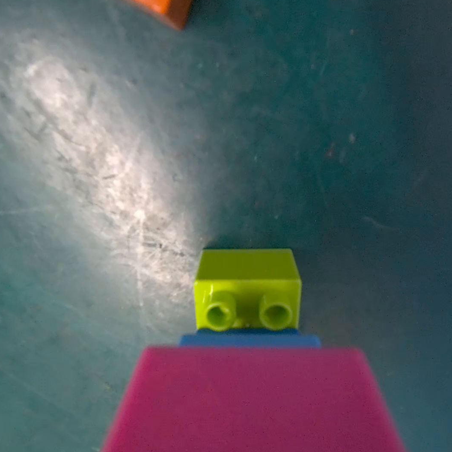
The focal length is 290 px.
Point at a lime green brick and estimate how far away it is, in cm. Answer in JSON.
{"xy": [248, 282], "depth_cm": 8.4}
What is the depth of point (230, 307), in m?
0.082
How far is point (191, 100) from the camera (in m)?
0.082
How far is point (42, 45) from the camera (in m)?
0.076
